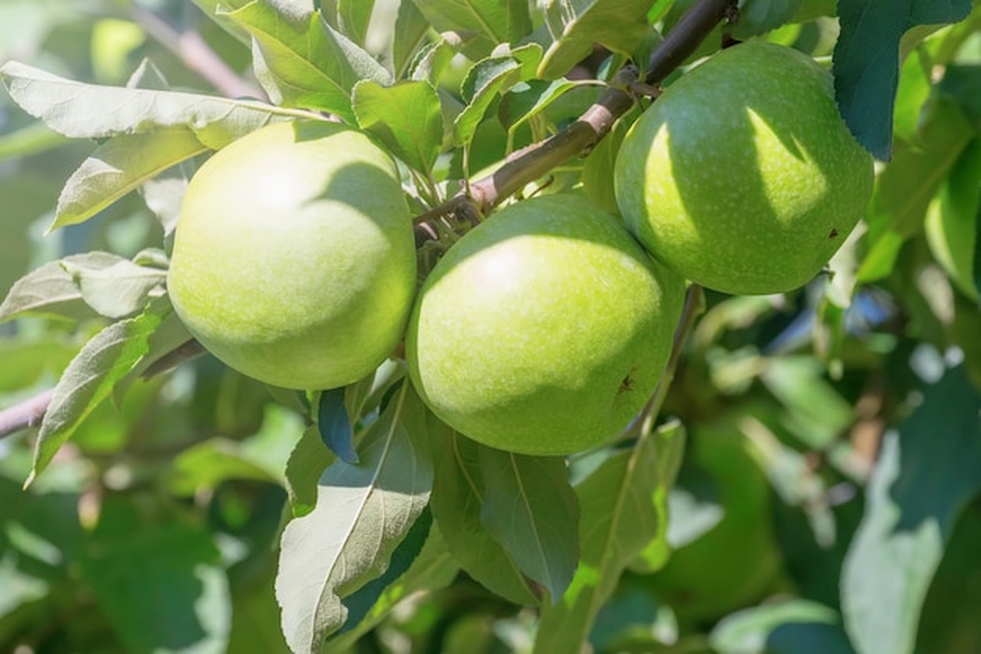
Query: What's the distance to the cluster of apples from the camera position?
Result: about 51.5 centimetres
Query: What distance separates the spot at column 249, row 287 from the camera?
Result: about 51.7 centimetres
Query: Looking at this photo, what's the depth of the green apple at column 541, row 330?
Result: about 51.1 centimetres
Query: In the actual world, the green apple at column 541, row 330 is how far from the cluster of apples at column 532, row 262?
Result: about 2.0 centimetres
Query: what is distance of the spot at column 293, row 184 to the camera
Result: about 52.2 centimetres
Query: 90 centimetres — is the spot at column 307, row 311 closer than that to the camera?
Result: yes
Query: Could you tell me how far apart the spot at column 293, row 184 and the spot at column 231, row 272 really are?
Result: about 3.1 centimetres
